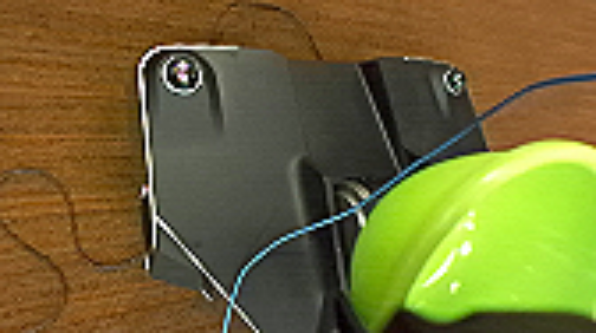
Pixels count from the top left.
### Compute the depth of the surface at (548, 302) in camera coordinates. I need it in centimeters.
14 centimeters

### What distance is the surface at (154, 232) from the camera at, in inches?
16 inches

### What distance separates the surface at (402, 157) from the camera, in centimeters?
58 centimeters

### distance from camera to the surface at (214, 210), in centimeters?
42 centimeters

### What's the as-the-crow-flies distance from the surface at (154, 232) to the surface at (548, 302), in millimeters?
384 millimeters

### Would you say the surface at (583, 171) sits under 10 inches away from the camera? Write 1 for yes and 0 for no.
1

